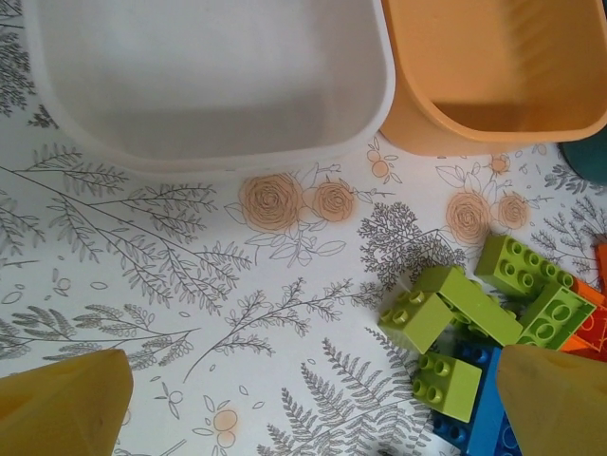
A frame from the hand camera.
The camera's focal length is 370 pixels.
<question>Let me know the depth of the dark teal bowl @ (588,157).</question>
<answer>I'd estimate 0.284 m.</answer>
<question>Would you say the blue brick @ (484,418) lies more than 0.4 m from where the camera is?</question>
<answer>No</answer>
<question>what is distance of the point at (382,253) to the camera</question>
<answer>Roughly 0.247 m from the viewpoint.</answer>
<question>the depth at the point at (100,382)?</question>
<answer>Depth: 0.082 m.</answer>
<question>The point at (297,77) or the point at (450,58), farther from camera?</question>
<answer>My answer is the point at (450,58).</answer>
